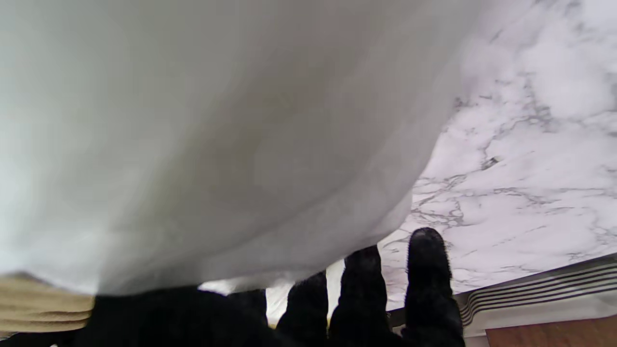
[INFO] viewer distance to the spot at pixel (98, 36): 3.3 inches.
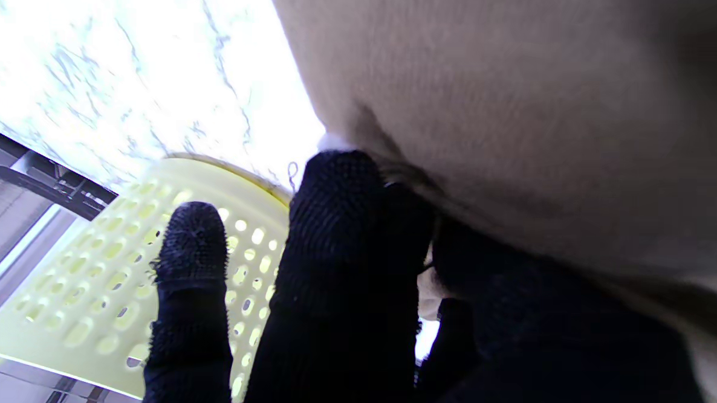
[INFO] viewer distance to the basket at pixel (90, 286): 8.1 inches.
